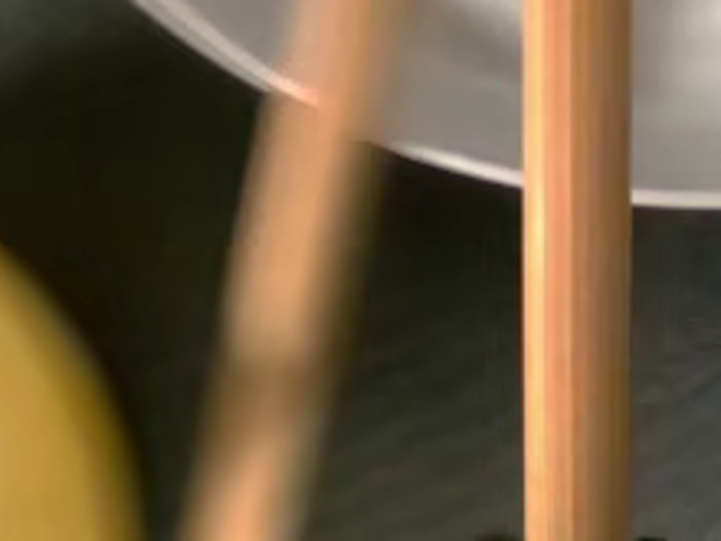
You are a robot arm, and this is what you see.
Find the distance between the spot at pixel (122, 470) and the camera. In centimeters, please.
15.1 centimeters.
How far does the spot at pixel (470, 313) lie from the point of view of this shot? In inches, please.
5.2 inches.
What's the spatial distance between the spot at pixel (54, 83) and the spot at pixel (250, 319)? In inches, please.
1.6 inches.
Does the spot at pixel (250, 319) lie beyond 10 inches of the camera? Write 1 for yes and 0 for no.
0
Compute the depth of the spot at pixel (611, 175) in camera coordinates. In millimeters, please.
76 millimeters.
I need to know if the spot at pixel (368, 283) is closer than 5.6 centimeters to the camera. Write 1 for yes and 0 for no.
0
